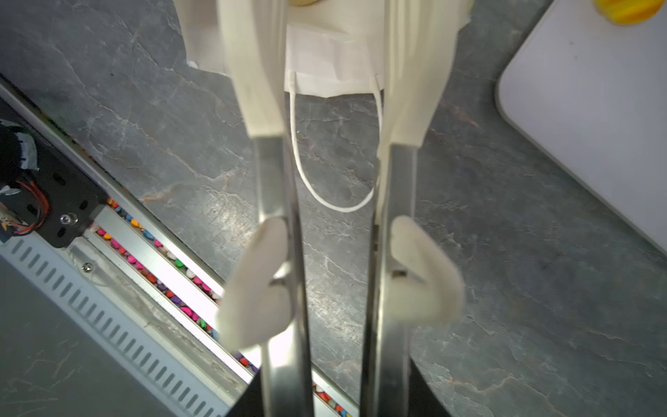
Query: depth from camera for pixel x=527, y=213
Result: Around 26cm.
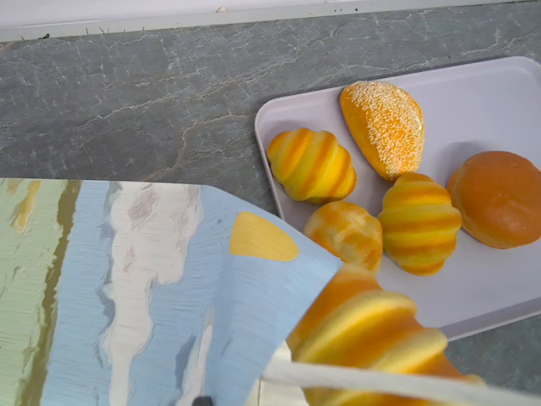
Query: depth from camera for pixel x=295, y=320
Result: Around 10cm.
